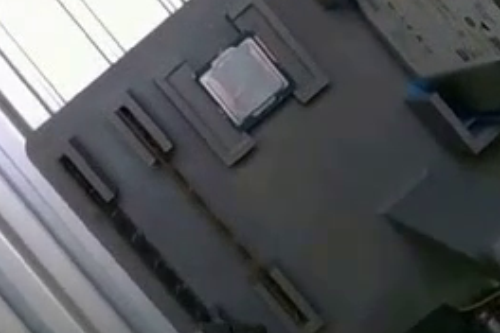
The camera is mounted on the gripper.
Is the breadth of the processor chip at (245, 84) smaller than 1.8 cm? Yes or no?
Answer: no
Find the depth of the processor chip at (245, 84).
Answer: Maybe 35.7 cm.
